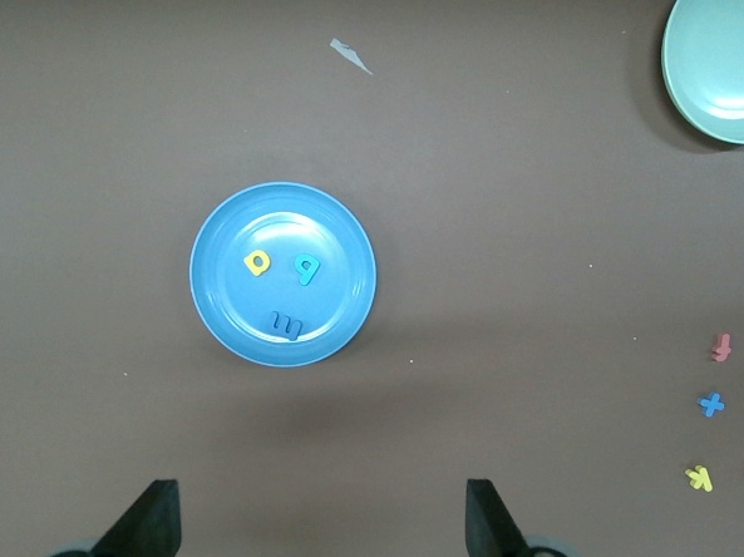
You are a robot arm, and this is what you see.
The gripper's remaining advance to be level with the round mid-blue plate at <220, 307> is 36.9 cm.
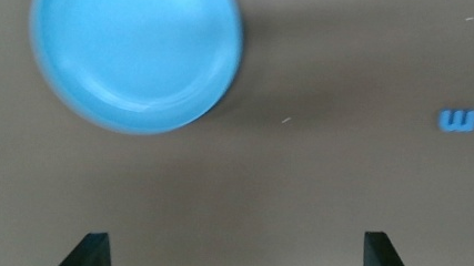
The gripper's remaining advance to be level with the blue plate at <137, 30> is 27.3 cm.
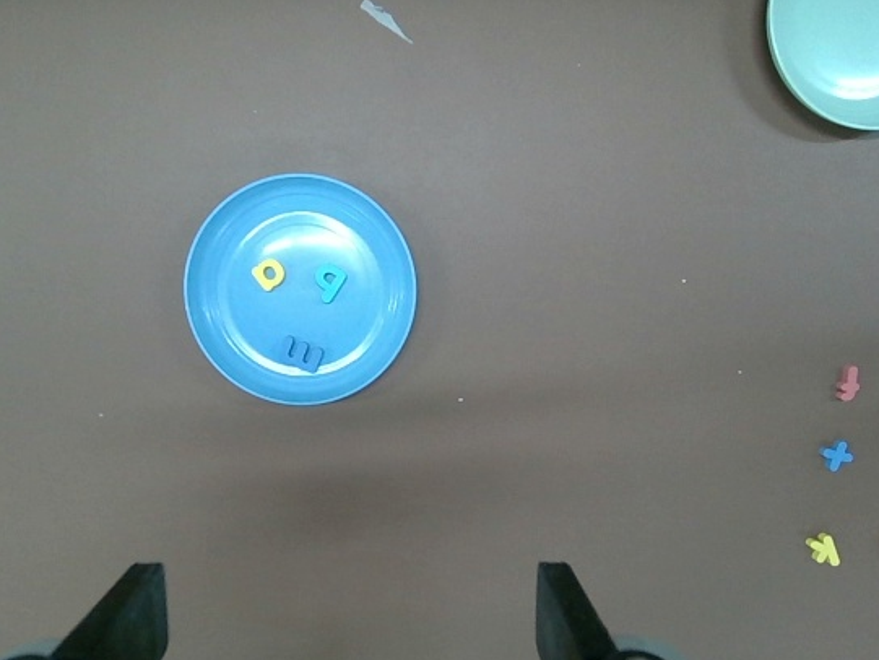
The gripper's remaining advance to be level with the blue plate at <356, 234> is 40.0 cm.
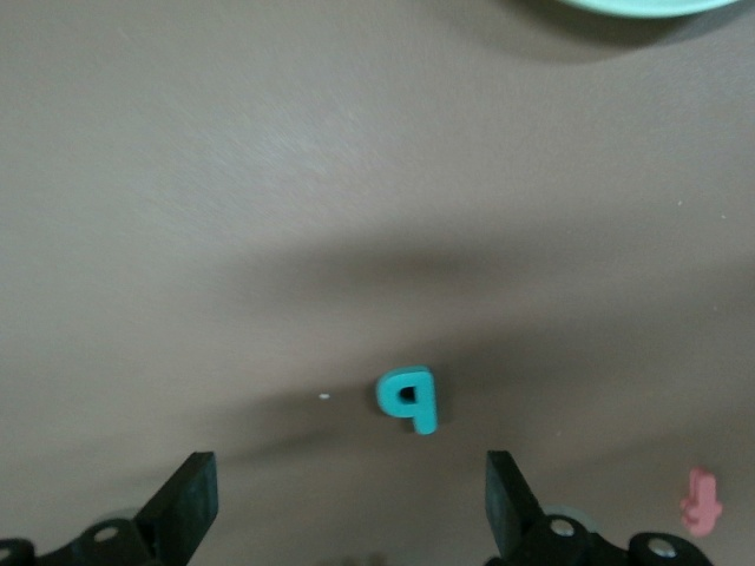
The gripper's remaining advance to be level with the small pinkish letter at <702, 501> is 6.7 cm.
